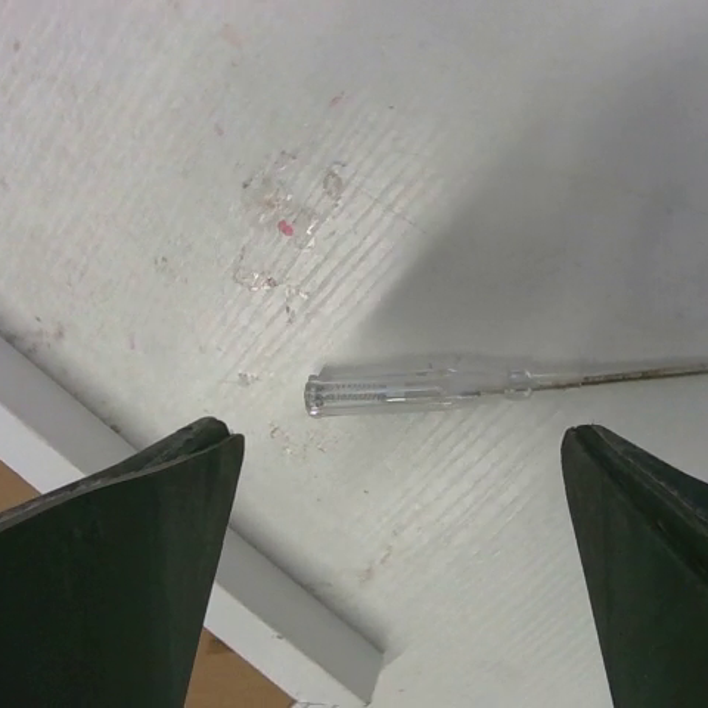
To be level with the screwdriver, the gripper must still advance 0.044 m.
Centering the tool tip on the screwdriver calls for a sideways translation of 0.017 m to the left.
